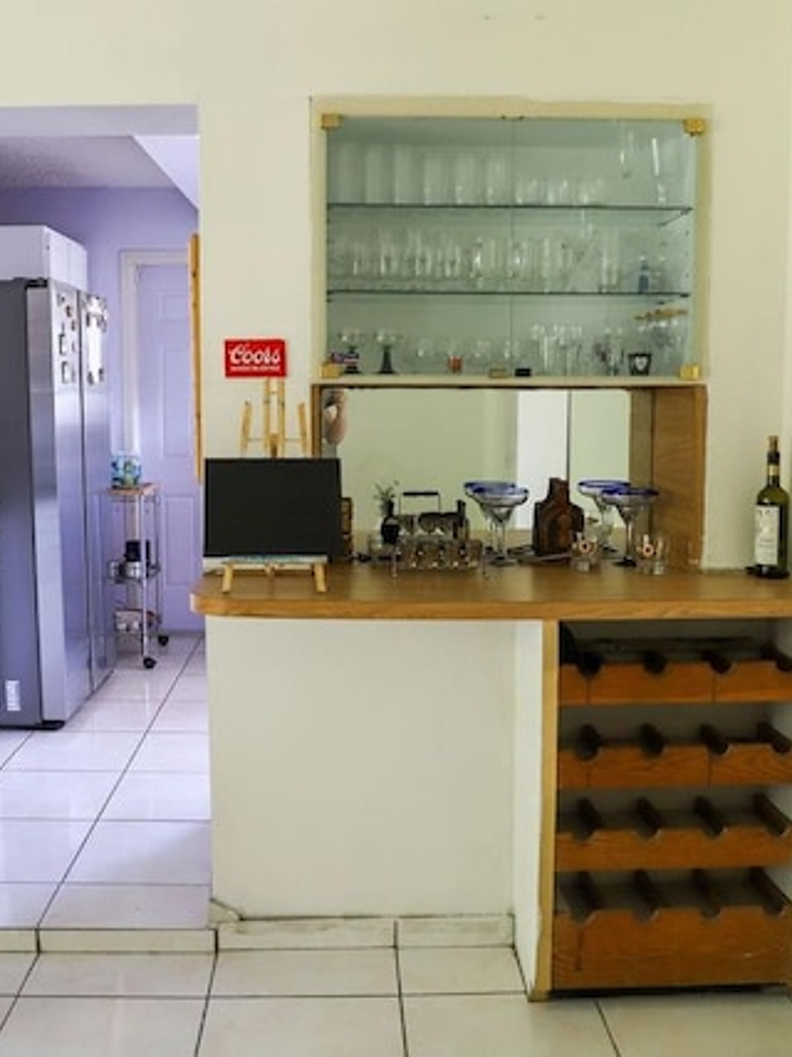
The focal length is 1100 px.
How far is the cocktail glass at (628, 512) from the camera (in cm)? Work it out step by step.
Edges: (621, 481), (621, 565)
Actual span ≈ 22.2 cm
Span in pixels = 565 − 481 = 84 px
Distance = focal length × actual span / span in pixels = 1100 × 22.2 / 84 = 290.7 cm
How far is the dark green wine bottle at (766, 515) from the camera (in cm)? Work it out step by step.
Edges: (777, 436), (766, 578)
Actual span ≈ 34.0 cm
Span in pixels = √((777 − 766)² + (578 − 436)²) = 142 px
Distance = focal length × actual span / span in pixels = 1100 × 34.0 / 142 = 263.4 cm
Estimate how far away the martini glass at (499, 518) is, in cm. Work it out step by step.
Edges: (497, 480), (497, 563)
Actual span ≈ 22.0 cm
Span in pixels = 563 − 480 = 83 px
Distance = focal length × actual span / span in pixels = 1100 × 22.0 / 83 = 291.6 cm
